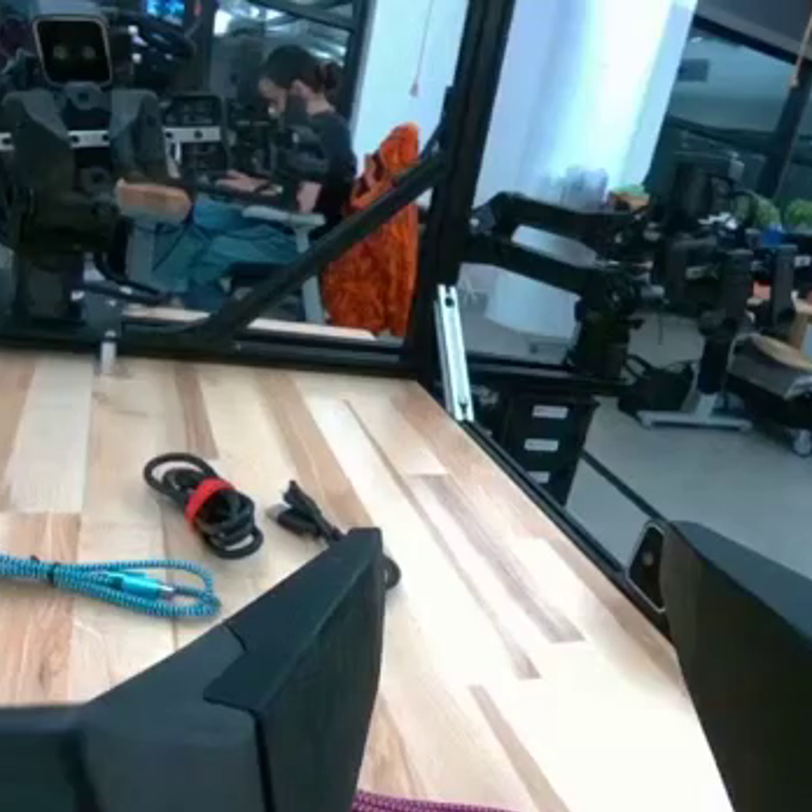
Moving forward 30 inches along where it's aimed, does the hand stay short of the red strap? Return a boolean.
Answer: false
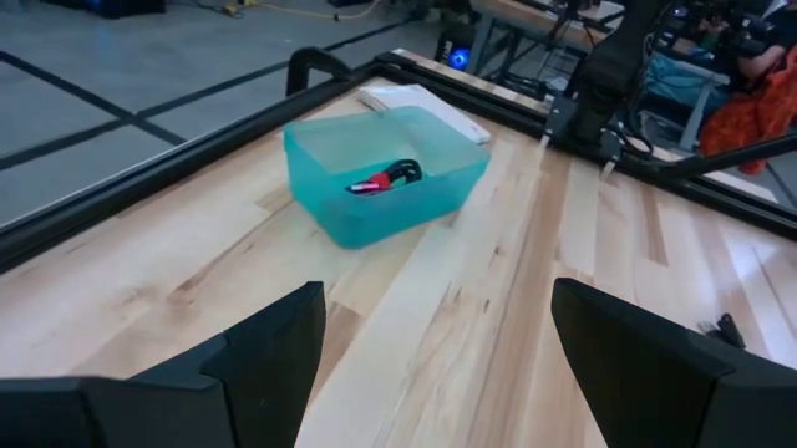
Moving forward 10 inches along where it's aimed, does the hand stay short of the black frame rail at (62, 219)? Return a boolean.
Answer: false
